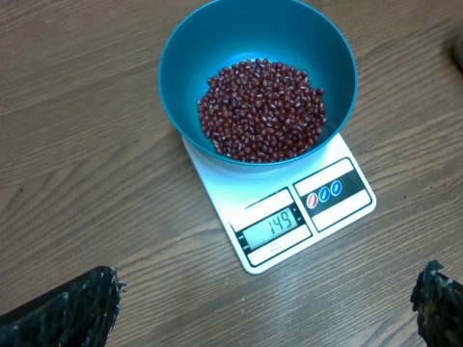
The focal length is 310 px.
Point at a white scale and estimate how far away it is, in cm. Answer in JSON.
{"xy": [298, 208], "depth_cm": 31.9}
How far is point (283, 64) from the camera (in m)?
0.34
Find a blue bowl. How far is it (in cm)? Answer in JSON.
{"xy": [257, 79], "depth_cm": 32.3}
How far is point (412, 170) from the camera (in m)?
0.36
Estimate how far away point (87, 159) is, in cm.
34.5
